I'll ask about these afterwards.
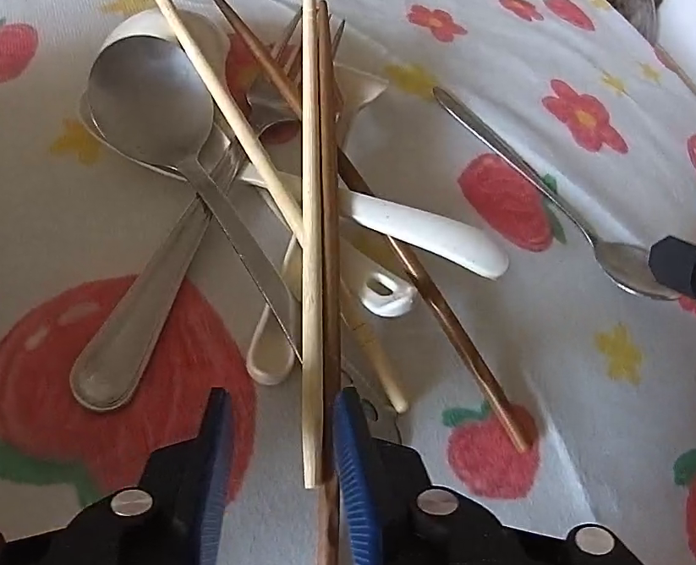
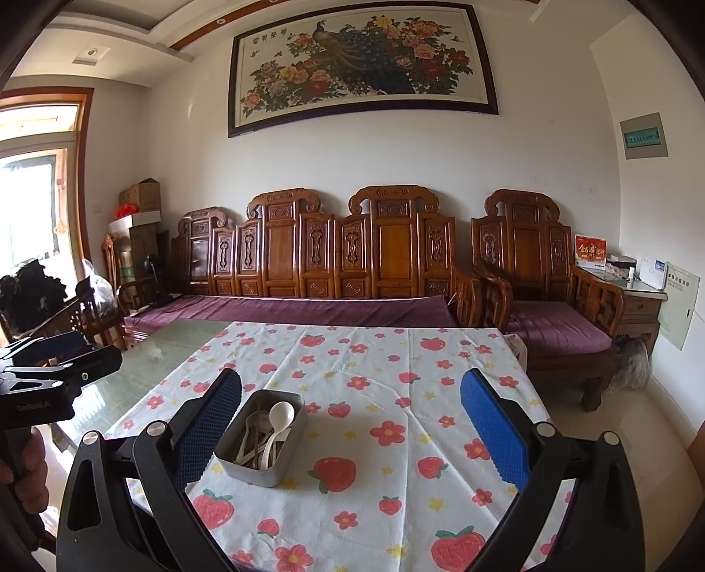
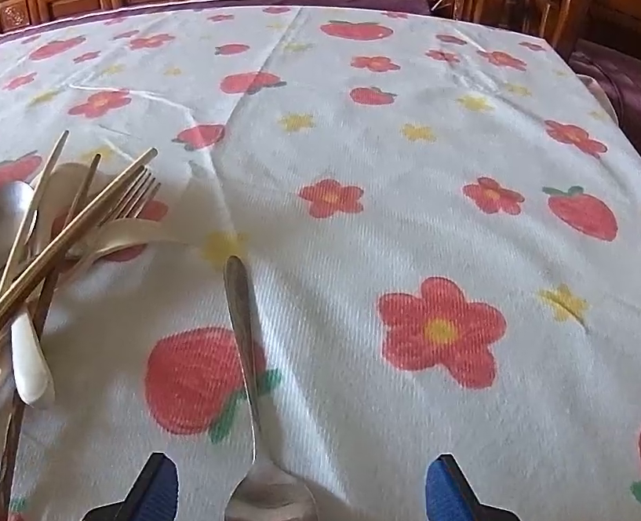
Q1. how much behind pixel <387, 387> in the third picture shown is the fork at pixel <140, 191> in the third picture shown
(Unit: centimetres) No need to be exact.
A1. 8cm

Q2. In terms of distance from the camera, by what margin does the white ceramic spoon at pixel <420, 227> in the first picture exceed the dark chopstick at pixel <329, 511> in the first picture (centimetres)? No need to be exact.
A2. 3cm

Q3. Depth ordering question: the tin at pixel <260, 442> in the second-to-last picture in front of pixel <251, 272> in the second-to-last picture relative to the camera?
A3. yep

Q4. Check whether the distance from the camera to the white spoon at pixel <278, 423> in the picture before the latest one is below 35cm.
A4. nope

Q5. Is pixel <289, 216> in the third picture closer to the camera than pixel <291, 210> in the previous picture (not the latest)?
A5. yep

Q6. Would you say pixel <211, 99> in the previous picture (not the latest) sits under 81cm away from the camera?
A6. nope

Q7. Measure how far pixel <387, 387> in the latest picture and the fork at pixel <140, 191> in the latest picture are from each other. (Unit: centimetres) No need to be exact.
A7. 17cm

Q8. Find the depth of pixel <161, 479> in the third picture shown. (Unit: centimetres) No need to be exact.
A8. 10cm

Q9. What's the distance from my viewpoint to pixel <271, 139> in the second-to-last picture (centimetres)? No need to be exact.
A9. 154cm

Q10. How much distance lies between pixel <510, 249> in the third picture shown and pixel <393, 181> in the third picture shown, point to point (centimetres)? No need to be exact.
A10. 8cm

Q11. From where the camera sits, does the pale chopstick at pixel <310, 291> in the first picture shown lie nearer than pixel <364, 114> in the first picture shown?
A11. yep

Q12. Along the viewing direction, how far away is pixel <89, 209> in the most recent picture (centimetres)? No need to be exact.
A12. 21cm

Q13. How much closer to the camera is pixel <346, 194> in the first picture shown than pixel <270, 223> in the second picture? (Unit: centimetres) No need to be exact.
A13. 151cm

